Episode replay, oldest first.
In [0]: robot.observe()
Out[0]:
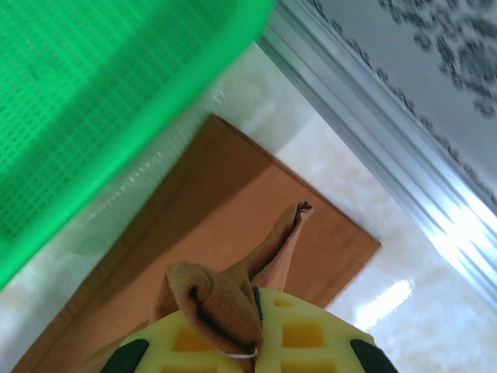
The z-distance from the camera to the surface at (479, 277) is 25.8cm.
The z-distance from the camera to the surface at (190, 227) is 27.2cm.
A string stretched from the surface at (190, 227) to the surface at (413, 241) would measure 19.0cm.
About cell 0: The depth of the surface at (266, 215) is 26.3cm.
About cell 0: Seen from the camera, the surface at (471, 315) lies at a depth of 25.5cm.
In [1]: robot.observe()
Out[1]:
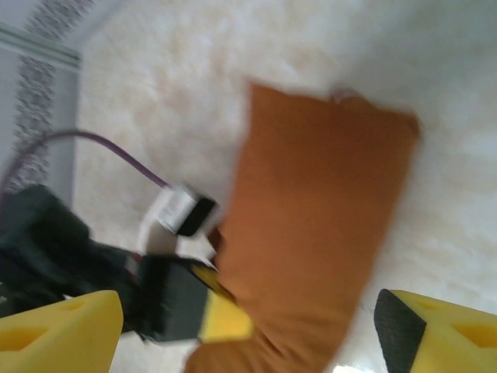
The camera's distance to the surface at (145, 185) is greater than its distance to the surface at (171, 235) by 22.4cm.
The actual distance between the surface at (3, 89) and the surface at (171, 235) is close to 67.6cm.
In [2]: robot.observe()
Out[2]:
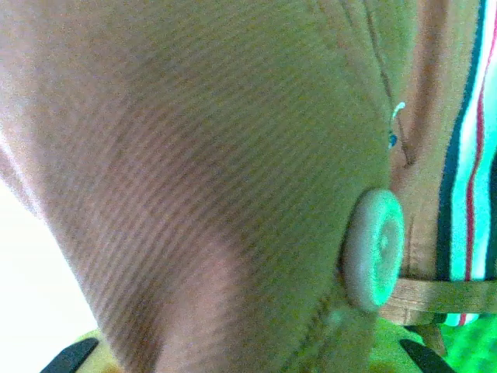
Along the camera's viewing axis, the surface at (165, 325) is 5.9cm out.
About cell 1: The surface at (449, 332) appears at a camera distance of 6.6cm.
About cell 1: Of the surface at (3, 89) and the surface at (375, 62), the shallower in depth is the surface at (375, 62).
